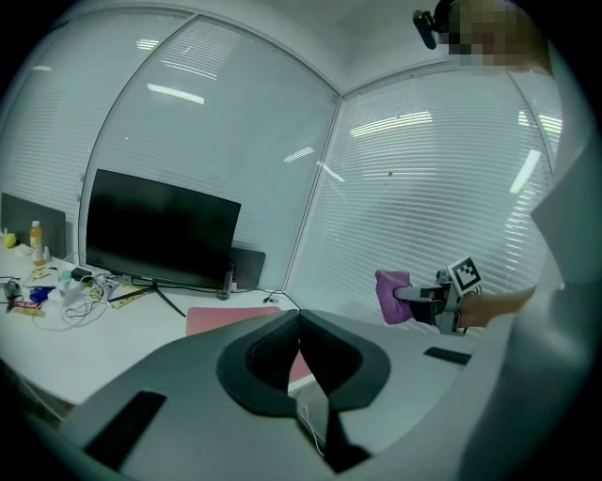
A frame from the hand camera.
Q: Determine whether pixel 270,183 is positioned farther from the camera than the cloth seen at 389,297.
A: Yes.
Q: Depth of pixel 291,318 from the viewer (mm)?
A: Around 91 millimeters.
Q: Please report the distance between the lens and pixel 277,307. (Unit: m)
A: Somewhere near 0.73 meters.
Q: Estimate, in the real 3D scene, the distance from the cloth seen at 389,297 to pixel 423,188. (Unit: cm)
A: Close to 48 centimeters.
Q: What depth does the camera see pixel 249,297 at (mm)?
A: Approximately 742 millimeters.
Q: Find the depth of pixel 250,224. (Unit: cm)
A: Close to 77 centimeters.
